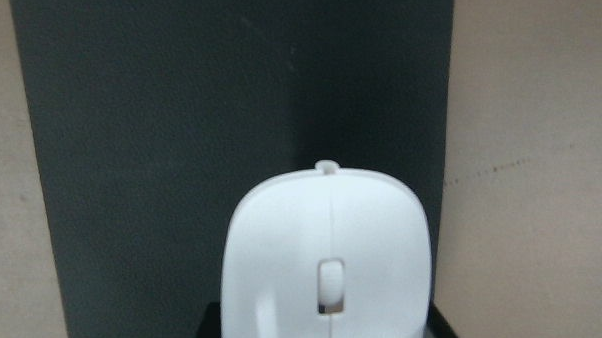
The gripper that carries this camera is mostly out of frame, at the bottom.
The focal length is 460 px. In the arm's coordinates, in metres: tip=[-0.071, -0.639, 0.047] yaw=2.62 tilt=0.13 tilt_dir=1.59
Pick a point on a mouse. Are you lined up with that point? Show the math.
Mouse: at (327, 260)
Going straight down, the gripper lands at: (319, 326)
Error right in the picture ≈ -0.002 m
Error up in the picture ≈ 0.040 m
Picture right, in the arm's axes = (cos(yaw), sin(yaw)) = (cos(2.62), sin(2.62)) = (-0.867, 0.498)
Picture up, in the arm's axes = (-sin(yaw), cos(yaw)) = (-0.498, -0.867)
Move = error right * picture right + error up * picture up = -0.002 * (-0.867, 0.498) + 0.040 * (-0.498, -0.867) = (-0.018, -0.036) m
New position = tip + move = (-0.071, -0.639) + (-0.018, -0.036) = (-0.089, -0.675) m
Distance to move = sqrt((-0.018)^2 + (-0.036)^2) = 0.040 m
Lined up (within 0.02 m)? 0.040 >= 0.02, so no
